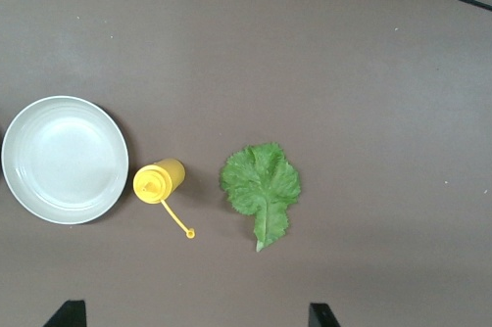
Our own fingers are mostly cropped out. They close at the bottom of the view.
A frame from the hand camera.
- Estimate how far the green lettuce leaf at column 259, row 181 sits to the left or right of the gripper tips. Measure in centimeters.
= right by 6.6
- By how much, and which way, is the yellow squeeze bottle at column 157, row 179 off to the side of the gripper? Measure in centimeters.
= left by 6.8
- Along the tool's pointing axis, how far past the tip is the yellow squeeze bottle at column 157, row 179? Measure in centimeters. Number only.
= 29.1
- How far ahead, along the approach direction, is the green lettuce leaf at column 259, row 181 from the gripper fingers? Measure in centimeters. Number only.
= 42.4
